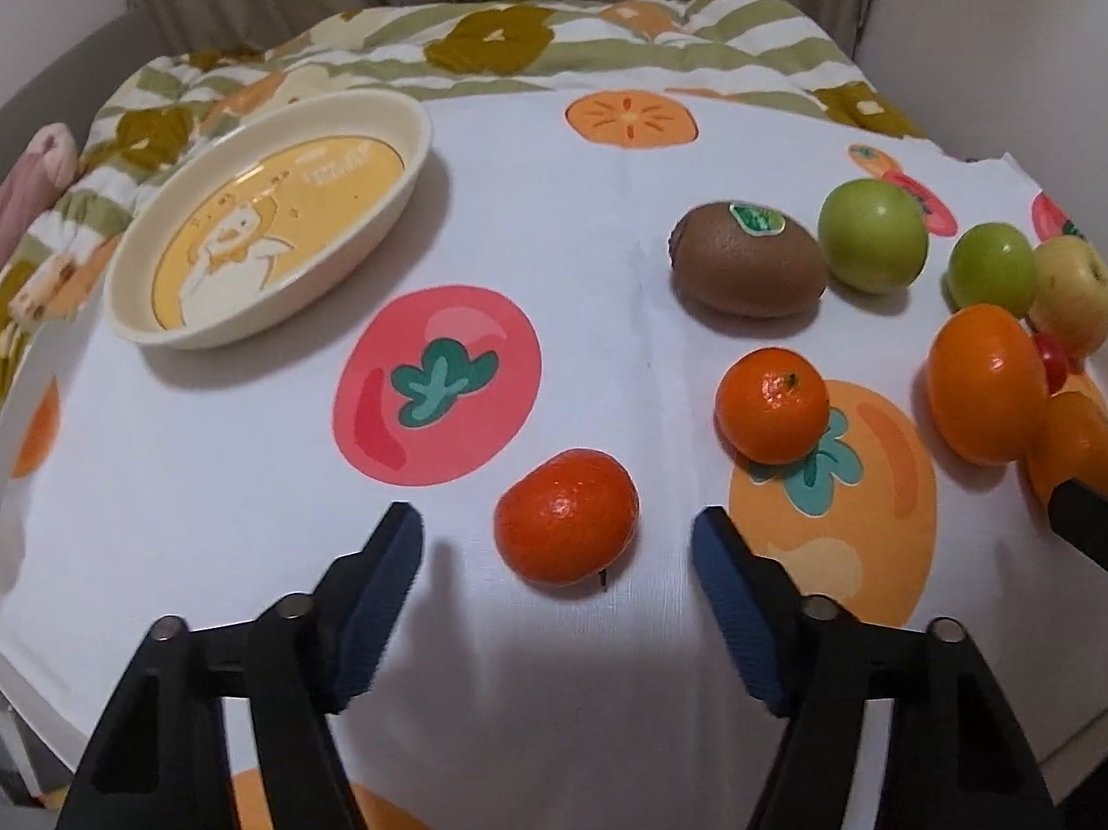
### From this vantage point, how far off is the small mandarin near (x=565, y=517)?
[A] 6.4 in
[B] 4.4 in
B

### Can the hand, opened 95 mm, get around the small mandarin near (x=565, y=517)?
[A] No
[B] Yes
B

